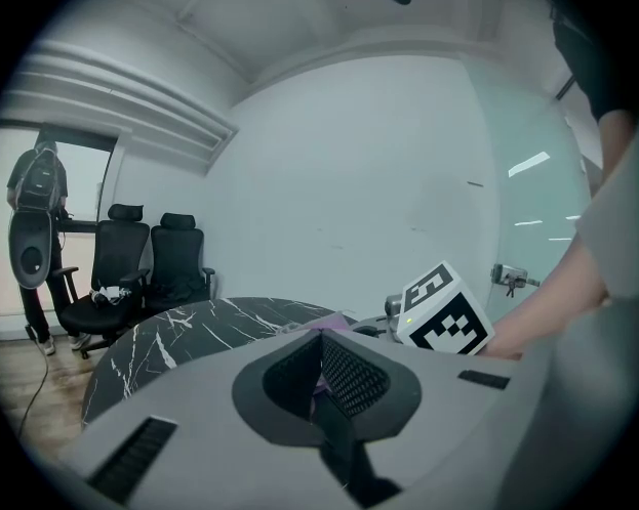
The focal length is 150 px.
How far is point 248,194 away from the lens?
1102 mm

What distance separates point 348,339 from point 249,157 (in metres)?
1.479

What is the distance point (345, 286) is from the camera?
786mm

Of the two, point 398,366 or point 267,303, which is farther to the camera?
point 267,303

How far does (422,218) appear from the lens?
62.3cm

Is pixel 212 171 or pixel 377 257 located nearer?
pixel 377 257

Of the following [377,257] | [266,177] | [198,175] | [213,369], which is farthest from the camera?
[198,175]

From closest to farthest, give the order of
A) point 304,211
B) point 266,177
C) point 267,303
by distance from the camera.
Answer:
point 267,303
point 304,211
point 266,177

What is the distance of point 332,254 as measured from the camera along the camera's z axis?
2.675ft

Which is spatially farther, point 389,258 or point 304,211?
point 304,211

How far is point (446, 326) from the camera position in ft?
0.288

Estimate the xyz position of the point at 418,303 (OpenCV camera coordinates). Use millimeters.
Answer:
(82, 40, 112)

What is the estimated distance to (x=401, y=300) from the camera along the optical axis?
148mm

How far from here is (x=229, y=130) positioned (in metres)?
1.183

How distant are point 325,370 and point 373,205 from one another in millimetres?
751

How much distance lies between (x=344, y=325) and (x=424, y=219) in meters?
0.668

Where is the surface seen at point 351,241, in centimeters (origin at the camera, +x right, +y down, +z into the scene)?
(16.1, -7.0, 77.1)

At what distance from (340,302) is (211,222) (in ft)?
4.663

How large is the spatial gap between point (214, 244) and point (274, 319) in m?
1.197

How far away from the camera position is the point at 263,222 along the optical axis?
1031mm

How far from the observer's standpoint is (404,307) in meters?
0.128

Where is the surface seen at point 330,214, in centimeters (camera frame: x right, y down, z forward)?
(6.1, -21.9, 81.8)

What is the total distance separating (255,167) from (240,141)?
1.578 ft
